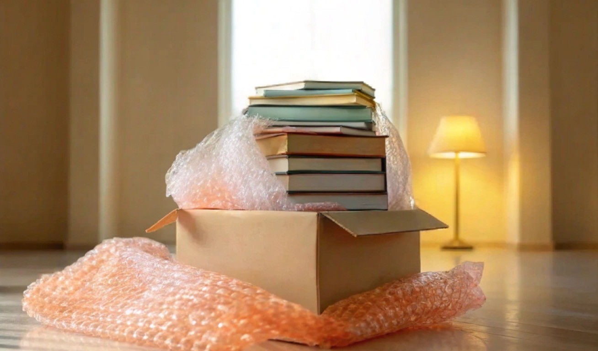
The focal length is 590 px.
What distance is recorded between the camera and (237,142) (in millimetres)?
1168

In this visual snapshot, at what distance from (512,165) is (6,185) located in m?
3.34

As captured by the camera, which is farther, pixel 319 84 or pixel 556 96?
pixel 556 96

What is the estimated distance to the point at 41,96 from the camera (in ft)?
12.9

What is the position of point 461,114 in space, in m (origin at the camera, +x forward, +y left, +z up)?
(4.08, -1.12, 0.42)

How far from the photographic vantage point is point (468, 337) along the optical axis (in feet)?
3.33

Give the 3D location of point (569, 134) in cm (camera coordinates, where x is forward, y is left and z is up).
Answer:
(406, -185, 28)

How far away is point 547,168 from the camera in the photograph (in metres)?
3.85

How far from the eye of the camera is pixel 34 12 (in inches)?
156

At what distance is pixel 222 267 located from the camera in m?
1.09

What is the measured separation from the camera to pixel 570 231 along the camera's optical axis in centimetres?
402

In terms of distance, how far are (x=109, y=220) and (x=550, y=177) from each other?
9.47ft

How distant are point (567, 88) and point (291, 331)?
148 inches

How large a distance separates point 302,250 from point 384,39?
3.45 metres

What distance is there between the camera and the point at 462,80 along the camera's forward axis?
4082 mm

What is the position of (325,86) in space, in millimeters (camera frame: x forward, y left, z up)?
(1199, -53, 180)

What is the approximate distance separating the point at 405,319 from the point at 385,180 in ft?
0.89

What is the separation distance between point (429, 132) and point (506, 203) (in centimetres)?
70

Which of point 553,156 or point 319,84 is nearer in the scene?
point 319,84

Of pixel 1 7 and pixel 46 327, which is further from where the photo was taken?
pixel 1 7

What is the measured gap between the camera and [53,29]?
3.97m
